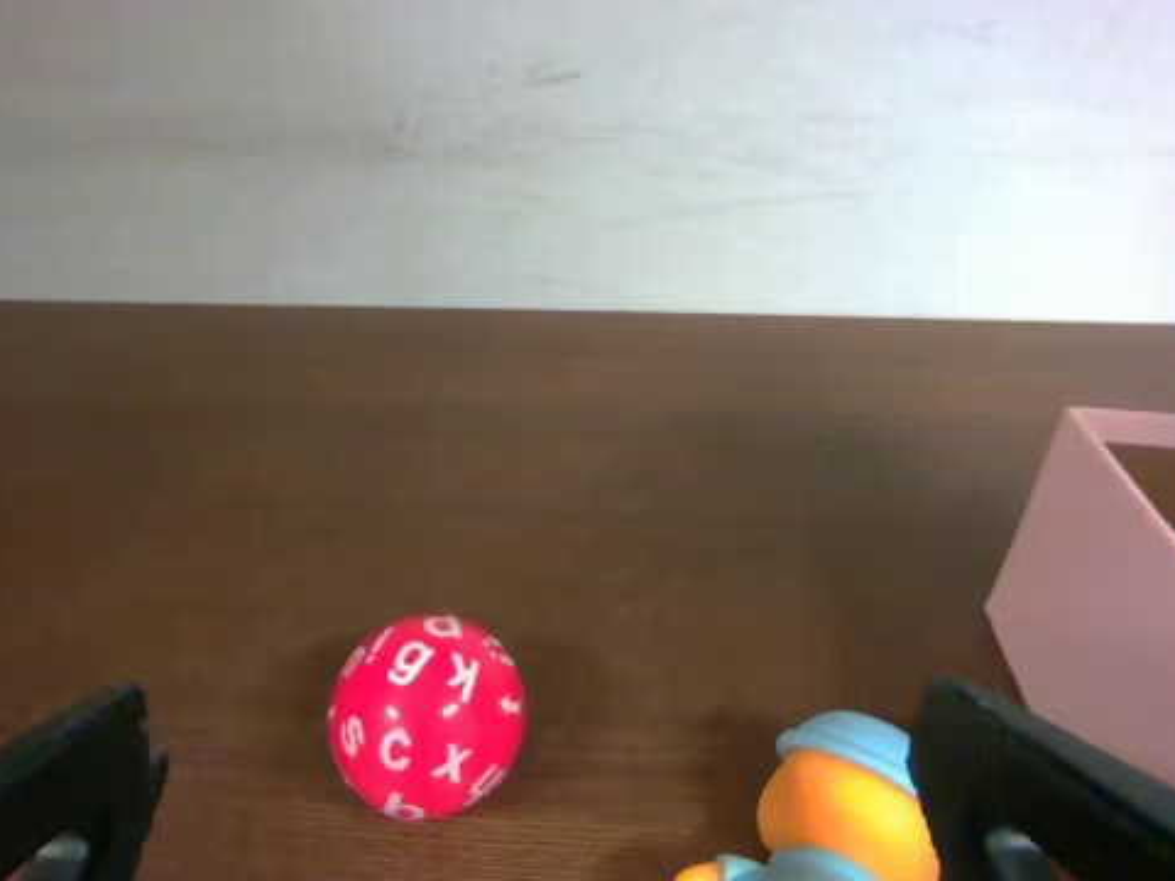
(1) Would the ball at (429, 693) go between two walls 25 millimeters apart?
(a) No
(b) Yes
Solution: a
